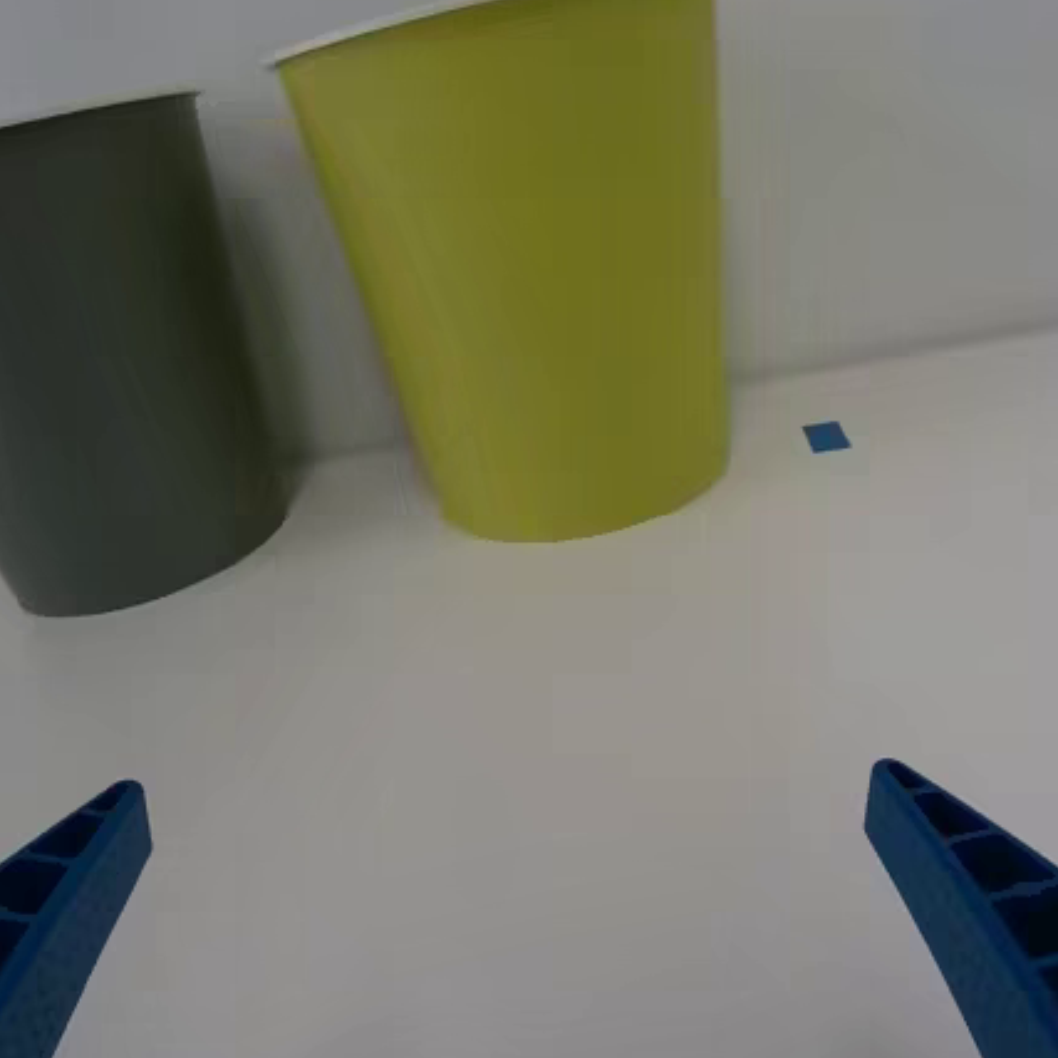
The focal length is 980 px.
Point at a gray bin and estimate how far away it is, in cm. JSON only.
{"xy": [80, 367], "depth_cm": 44.7}
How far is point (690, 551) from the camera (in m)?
0.43
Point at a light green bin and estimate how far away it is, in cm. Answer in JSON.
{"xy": [538, 258], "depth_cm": 40.0}
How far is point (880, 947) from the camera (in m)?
0.23
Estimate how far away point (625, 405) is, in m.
0.44
